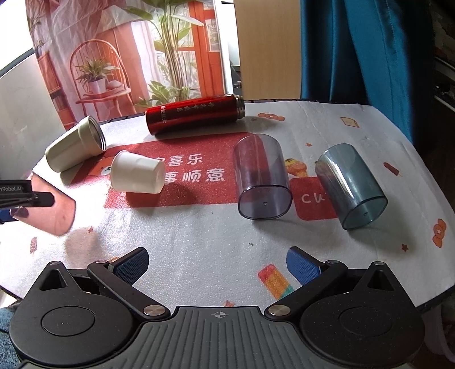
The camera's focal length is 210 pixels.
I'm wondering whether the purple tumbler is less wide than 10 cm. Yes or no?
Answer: Yes.
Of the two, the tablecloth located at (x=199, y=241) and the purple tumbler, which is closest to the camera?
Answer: purple tumbler
